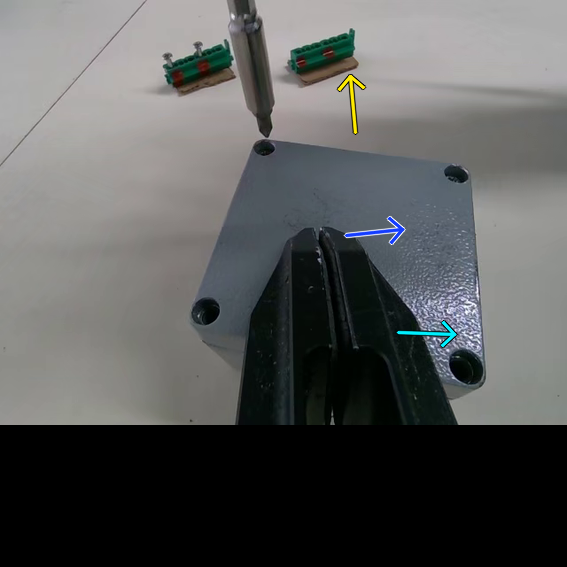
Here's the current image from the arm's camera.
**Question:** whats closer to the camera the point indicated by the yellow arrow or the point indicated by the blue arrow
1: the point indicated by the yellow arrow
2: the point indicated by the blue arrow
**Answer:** 2

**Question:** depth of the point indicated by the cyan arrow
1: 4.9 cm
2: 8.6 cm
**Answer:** 2

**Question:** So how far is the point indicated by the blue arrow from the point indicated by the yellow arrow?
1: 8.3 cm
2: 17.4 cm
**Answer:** 2

